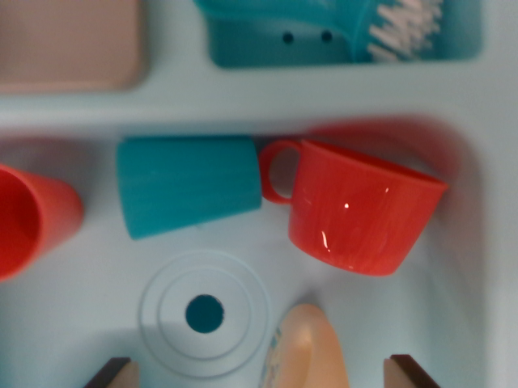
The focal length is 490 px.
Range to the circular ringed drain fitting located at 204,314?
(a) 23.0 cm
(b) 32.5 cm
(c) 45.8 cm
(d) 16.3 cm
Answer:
(a) 23.0 cm
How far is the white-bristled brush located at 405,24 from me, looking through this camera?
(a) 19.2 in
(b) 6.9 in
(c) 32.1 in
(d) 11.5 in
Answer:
(b) 6.9 in
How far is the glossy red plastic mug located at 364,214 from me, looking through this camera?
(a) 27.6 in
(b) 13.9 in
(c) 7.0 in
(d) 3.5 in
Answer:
(c) 7.0 in
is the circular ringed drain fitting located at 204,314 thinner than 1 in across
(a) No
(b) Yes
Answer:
(a) No
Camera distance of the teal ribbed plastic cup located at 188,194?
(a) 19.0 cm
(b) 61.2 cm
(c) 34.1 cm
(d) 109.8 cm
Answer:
(a) 19.0 cm
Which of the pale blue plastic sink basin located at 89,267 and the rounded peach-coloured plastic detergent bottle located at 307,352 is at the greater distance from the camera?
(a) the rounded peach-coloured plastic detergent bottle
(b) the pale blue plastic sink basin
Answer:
(b) the pale blue plastic sink basin
